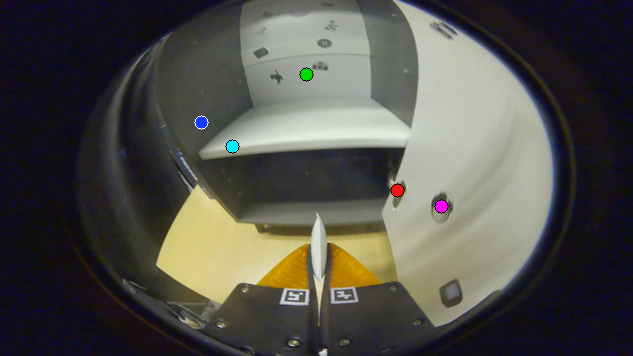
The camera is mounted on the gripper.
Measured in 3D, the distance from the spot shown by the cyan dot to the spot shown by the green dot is 32.4 centimeters.
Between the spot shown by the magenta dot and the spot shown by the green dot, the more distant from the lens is the spot shown by the green dot.
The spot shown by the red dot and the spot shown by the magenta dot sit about 11.0 centimeters from each other.
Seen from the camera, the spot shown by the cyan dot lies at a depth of 22.6 centimeters.
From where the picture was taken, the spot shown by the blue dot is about 21.7 centimeters away.
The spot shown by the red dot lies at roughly 24.0 centimeters from the camera.
